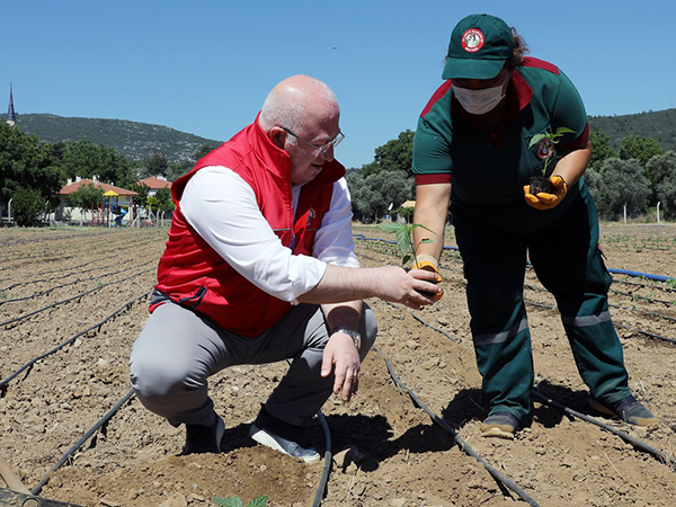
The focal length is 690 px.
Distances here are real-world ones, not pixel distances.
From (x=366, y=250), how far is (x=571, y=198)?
12.6 m

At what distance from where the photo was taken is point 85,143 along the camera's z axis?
7250 cm

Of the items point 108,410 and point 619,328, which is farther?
point 619,328

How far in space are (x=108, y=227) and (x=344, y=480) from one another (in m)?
44.7

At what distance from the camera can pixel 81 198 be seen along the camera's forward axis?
5122 cm

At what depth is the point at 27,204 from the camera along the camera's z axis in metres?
34.9

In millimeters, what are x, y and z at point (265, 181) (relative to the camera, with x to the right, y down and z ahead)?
(-242, -239, 2313)

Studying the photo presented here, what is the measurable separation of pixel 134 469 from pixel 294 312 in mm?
797

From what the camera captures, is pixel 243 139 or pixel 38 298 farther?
pixel 38 298

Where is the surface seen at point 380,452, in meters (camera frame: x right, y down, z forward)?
(0.17, 0.80, 2.78)

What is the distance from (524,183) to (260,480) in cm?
146

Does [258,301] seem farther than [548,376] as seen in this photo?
No

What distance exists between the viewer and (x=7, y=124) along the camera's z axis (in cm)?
4177

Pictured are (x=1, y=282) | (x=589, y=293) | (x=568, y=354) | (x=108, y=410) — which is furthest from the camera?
(x=1, y=282)

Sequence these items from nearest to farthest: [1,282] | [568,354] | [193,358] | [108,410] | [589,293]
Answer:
1. [193,358]
2. [589,293]
3. [108,410]
4. [568,354]
5. [1,282]

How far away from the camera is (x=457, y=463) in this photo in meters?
2.55

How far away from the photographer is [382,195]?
4614cm

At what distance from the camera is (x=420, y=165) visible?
263 cm

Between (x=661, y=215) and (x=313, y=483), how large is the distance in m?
39.6

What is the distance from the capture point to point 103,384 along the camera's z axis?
3974mm

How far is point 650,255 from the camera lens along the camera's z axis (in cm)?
1195

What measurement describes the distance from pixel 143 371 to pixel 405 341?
2.96 meters

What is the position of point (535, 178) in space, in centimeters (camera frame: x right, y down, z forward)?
(70, -27, 244)
